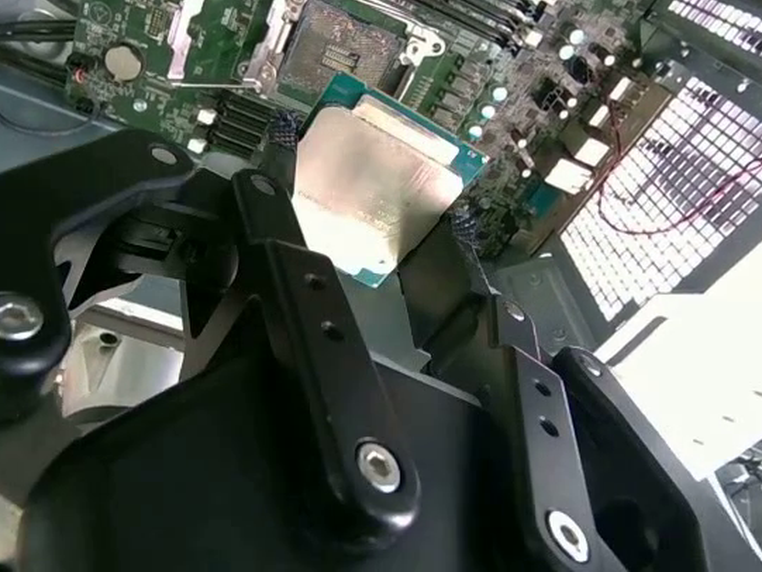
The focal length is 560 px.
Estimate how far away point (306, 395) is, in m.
0.07
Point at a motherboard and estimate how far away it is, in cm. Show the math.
Pixel: (488, 11)
Opposite edges: (69, 76), (640, 76)
Size in pixels = 640 - 69 = 571 px
Physical size: about 32.0 cm
Distance = focal length * physical size / size in pixels = 560 * 32.0 / 571 = 31.4 cm
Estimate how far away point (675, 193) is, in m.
0.27
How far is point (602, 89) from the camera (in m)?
0.32
